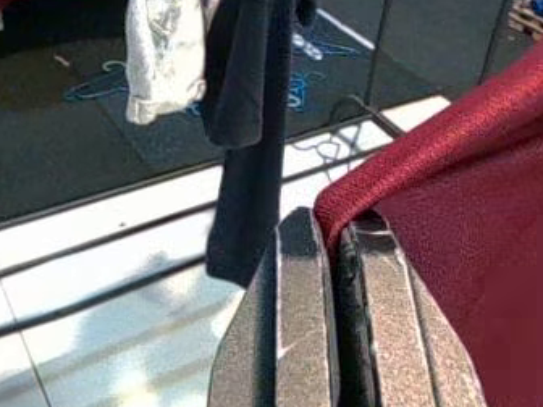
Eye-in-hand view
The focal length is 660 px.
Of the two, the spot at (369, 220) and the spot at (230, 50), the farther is the spot at (230, 50).
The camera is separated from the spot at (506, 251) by 122mm.
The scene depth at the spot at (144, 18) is 653mm.
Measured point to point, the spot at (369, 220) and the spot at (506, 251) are 41mm apart.
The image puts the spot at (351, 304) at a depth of 84mm.
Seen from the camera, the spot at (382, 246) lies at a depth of 89mm.
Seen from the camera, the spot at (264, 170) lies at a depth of 860mm.
